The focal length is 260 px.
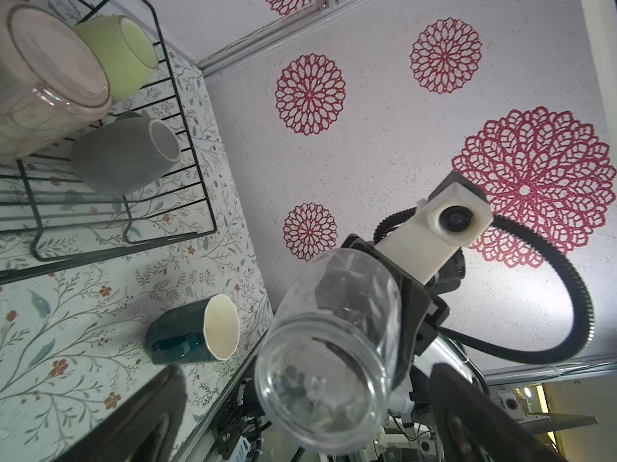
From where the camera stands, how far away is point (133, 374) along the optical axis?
34.8cm

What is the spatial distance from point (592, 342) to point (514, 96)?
62.2 cm

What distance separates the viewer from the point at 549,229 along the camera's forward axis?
654 millimetres

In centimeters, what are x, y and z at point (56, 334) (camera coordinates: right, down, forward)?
(-27.0, 10.4, 28.1)

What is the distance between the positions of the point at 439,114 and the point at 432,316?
2.046 feet

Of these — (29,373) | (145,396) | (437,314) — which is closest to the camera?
(145,396)

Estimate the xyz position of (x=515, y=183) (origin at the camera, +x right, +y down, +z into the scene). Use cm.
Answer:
(53.0, -11.3, 65.7)

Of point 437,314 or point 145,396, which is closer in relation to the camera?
point 145,396

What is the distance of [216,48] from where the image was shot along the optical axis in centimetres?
73.6

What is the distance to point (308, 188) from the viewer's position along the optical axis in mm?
778

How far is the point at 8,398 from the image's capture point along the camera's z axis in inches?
9.28

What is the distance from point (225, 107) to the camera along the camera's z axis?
80.5 centimetres

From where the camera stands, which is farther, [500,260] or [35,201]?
[500,260]

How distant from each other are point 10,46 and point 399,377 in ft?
1.079

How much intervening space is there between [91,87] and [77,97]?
20 millimetres

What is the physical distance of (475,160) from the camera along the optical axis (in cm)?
67.2

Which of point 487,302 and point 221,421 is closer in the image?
point 221,421

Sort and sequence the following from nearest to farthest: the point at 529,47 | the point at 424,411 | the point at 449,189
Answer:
the point at 449,189 → the point at 424,411 → the point at 529,47

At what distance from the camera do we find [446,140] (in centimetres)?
68.1

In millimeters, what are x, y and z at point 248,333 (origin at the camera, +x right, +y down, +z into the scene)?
(-145, 233, 630)

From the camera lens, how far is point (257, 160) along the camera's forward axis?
80.4 centimetres

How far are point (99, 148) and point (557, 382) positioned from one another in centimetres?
108.5

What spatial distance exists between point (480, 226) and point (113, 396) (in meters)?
0.426
